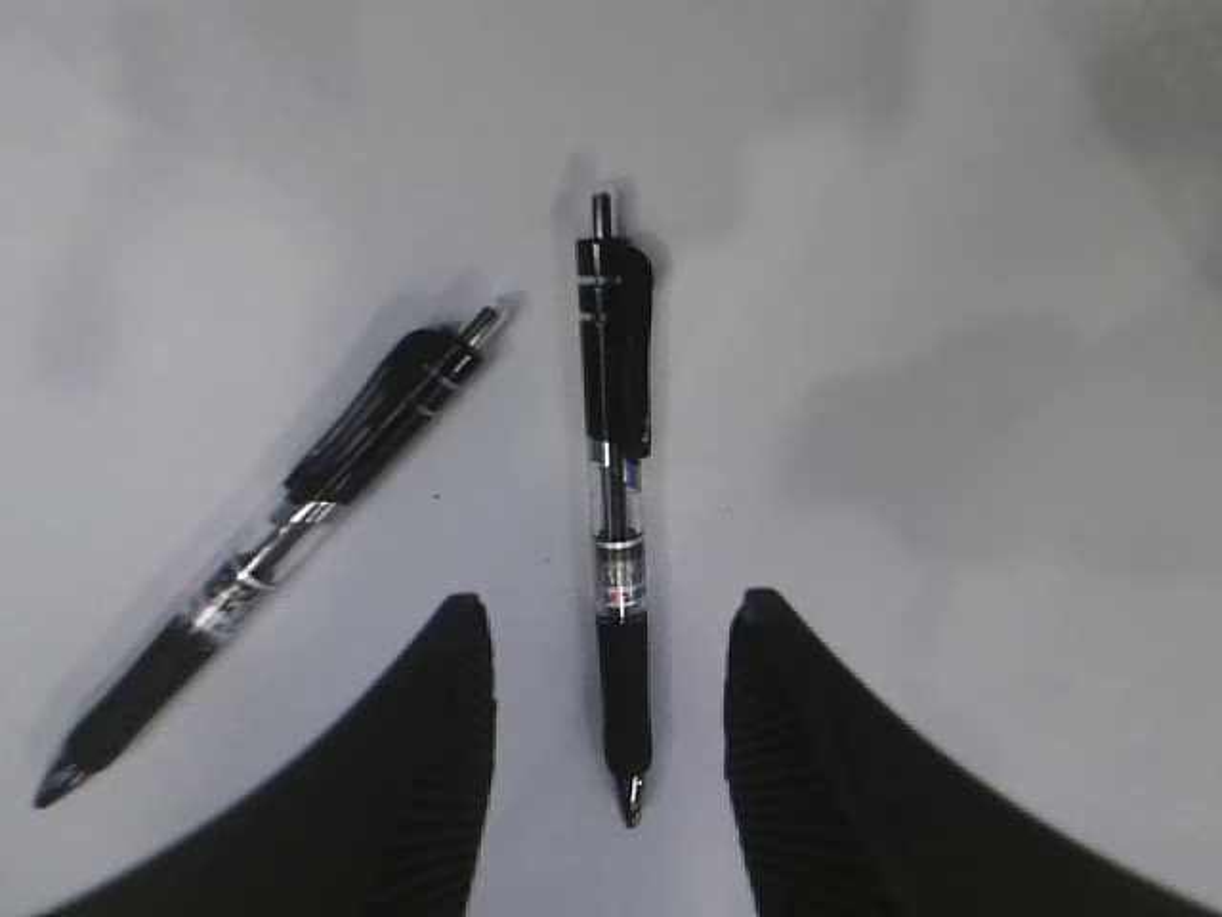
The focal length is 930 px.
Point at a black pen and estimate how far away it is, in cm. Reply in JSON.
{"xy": [613, 268], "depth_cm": 19.4}
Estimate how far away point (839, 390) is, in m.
0.212
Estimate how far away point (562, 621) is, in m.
0.217
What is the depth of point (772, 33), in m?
0.196
